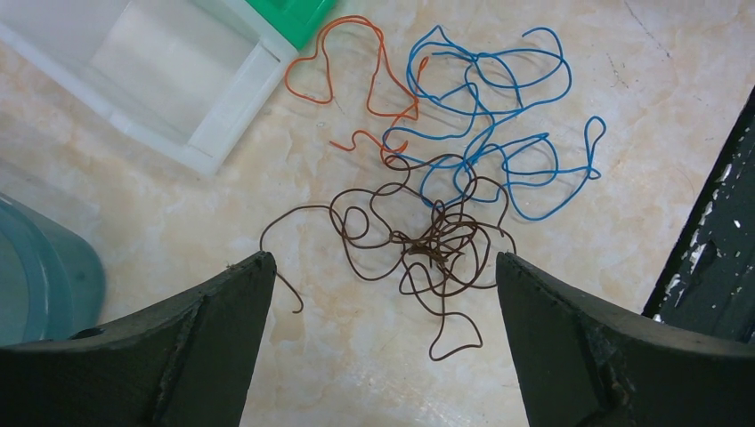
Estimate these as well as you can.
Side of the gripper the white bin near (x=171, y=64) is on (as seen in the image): left
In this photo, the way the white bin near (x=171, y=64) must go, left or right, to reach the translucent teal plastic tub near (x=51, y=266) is left.
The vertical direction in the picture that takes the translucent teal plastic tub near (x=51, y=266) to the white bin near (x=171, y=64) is up.
